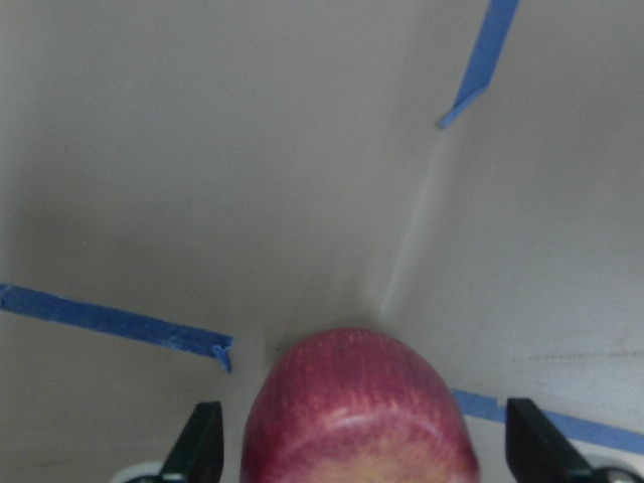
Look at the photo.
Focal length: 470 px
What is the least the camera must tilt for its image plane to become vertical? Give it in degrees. 77
